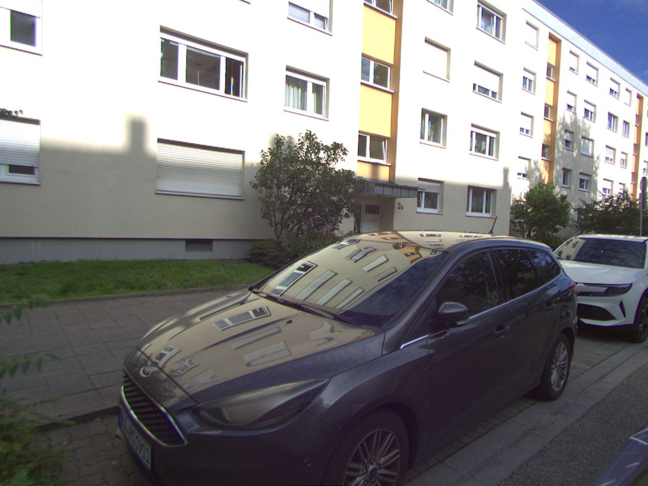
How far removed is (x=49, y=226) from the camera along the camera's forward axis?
907 cm

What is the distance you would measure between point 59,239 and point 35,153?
1901 millimetres

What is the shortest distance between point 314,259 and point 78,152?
329 inches

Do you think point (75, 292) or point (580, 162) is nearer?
point (75, 292)

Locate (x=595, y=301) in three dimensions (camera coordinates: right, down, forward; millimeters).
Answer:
(3948, 813, 5890)

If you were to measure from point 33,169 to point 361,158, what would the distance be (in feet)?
32.9

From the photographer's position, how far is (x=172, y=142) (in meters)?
10.7

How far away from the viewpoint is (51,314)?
531 cm

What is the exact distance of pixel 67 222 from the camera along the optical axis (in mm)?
9264

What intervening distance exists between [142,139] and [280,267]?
8.31m

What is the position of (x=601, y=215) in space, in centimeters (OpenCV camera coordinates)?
(1938, -187, 2830)

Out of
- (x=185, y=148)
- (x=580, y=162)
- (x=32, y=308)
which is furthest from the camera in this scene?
(x=580, y=162)

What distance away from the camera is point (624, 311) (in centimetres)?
573

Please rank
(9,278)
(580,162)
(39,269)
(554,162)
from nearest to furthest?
(9,278)
(39,269)
(554,162)
(580,162)

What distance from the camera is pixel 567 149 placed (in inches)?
1173

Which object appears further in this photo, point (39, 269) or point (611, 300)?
point (39, 269)

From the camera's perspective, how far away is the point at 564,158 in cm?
2961

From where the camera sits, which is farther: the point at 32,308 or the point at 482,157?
the point at 482,157

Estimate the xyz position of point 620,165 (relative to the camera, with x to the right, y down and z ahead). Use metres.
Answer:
(26.52, -6.69, 36.18)

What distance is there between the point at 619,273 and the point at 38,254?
36.8 ft

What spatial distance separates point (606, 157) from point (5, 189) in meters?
40.4

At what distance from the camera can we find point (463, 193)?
18.3m

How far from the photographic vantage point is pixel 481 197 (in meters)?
20.2
